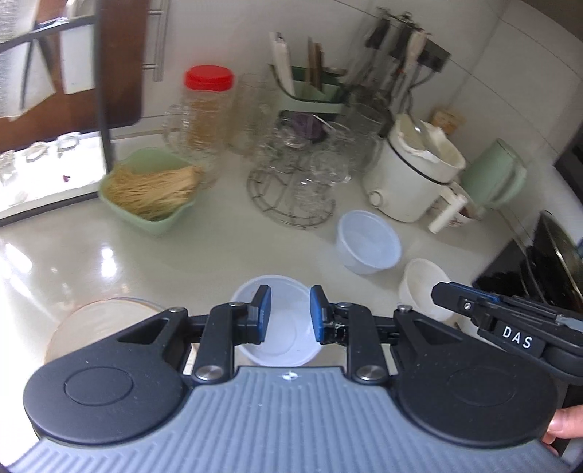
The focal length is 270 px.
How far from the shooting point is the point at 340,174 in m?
0.384

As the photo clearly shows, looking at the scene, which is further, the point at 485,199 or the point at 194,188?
the point at 485,199

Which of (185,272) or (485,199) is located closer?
(185,272)

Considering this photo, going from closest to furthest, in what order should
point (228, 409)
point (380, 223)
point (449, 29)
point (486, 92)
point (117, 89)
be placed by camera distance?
point (228, 409) < point (117, 89) < point (380, 223) < point (449, 29) < point (486, 92)

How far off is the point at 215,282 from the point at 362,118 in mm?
419

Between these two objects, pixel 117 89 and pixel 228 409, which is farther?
pixel 117 89

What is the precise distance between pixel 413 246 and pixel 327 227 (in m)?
0.205

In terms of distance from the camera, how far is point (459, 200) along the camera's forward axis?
48.4 cm

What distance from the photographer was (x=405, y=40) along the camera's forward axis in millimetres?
456

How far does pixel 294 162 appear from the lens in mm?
426

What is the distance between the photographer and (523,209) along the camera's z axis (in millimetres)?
754

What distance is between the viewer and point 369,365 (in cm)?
6.2

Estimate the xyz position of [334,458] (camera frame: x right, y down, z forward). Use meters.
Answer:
(0.008, 0.040, 0.035)

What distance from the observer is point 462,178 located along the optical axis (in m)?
0.748

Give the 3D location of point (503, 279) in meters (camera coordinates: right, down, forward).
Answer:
(0.582, 0.139, 0.570)

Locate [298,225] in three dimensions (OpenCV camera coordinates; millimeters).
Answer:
(13, -6, 471)

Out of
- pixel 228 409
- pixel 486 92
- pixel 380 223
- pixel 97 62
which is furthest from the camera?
pixel 486 92

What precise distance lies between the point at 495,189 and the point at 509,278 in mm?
265

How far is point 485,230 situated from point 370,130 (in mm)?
542

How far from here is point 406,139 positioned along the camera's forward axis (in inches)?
18.53

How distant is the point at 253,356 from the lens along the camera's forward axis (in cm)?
30.7

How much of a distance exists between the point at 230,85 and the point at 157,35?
169 millimetres

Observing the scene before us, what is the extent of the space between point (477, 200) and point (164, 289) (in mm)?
843
